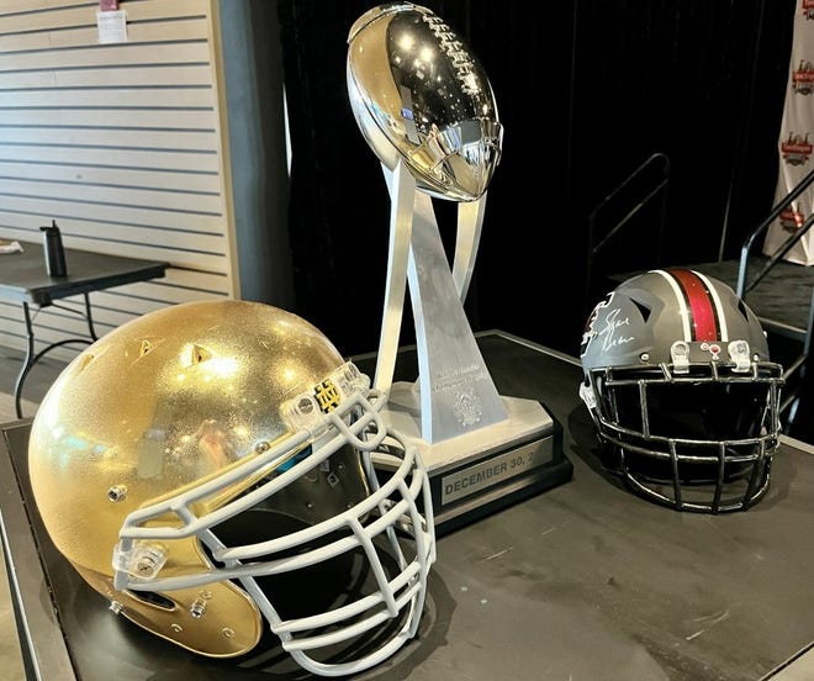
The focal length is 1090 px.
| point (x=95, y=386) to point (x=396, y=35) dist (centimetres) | 42.5 |
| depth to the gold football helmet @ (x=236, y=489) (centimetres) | 88.3 |
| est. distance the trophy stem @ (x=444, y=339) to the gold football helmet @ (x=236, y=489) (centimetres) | 32.3 |
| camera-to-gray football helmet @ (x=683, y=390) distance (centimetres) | 123.7 |
